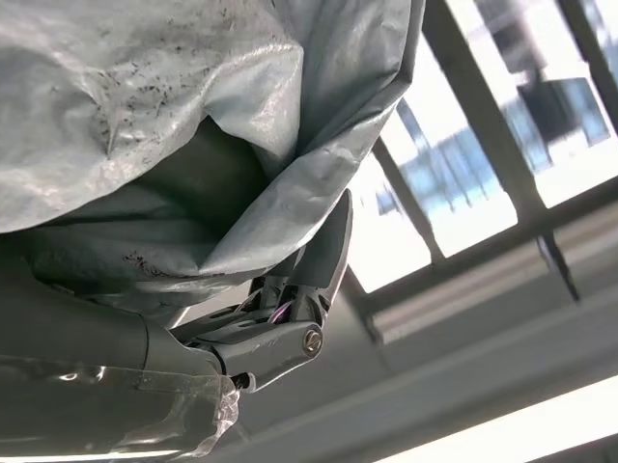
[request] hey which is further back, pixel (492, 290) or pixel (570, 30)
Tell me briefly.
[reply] Pixel (492, 290), it's more distant.
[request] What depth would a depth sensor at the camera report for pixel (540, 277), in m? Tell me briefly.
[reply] The depth is 2.40 meters.
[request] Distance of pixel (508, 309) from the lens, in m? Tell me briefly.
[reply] Its depth is about 2.45 meters.
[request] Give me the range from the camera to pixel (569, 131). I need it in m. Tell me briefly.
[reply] I'd estimate 2.22 meters.
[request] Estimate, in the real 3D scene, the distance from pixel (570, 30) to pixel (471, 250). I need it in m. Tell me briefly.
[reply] ~1.17 meters
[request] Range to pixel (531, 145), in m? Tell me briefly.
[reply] Its depth is about 2.26 meters.
